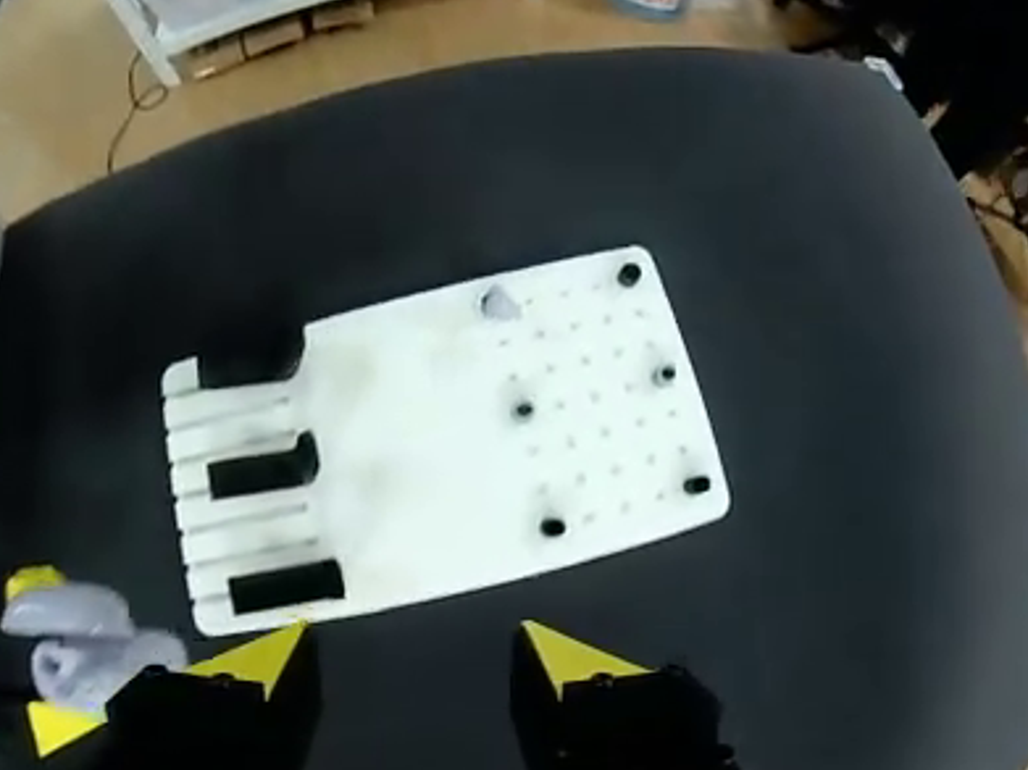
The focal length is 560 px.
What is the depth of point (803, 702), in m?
0.242
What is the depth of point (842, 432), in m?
0.269
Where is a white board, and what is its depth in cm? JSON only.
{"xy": [479, 411], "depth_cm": 28.6}
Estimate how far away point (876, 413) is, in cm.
26.8
